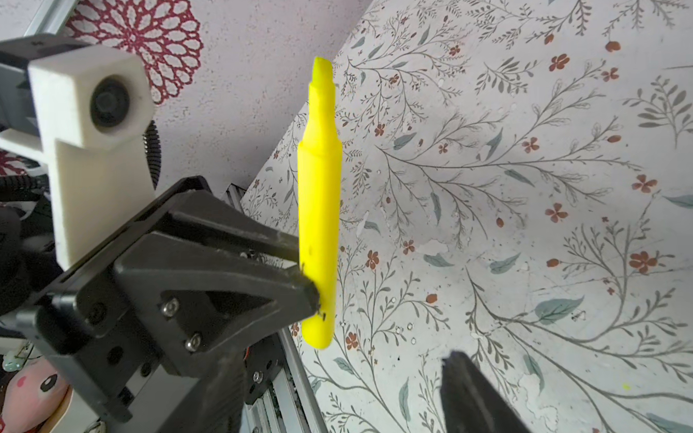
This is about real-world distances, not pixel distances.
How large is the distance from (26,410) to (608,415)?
2.775 ft

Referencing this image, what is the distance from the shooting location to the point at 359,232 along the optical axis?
407 millimetres

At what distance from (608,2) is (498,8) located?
0.112m

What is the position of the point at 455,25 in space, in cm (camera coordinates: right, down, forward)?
(13.7, -22.5, 41.2)

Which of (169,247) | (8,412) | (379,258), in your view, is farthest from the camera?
(8,412)

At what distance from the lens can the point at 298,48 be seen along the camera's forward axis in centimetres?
64.6

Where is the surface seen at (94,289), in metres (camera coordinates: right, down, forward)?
(-0.097, 0.025, 0.136)

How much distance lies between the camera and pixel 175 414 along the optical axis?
74 mm

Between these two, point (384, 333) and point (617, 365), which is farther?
point (384, 333)

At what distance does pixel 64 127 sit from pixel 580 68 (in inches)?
13.95

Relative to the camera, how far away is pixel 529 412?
240mm

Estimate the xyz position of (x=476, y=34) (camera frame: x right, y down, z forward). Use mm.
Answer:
(150, -197, 381)

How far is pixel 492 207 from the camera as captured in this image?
0.302m

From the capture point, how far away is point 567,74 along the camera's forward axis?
29.2 cm

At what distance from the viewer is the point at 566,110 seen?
0.930 feet

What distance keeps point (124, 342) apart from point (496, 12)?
1.429ft

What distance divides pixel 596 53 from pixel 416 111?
0.590 ft

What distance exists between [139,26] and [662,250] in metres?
0.677

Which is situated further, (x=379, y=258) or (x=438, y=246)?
(x=379, y=258)

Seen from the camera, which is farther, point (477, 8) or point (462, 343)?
point (477, 8)

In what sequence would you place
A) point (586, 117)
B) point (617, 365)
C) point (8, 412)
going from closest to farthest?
point (617, 365) < point (586, 117) < point (8, 412)

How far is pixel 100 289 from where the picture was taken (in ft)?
0.451

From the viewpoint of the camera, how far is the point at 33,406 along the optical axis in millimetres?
638
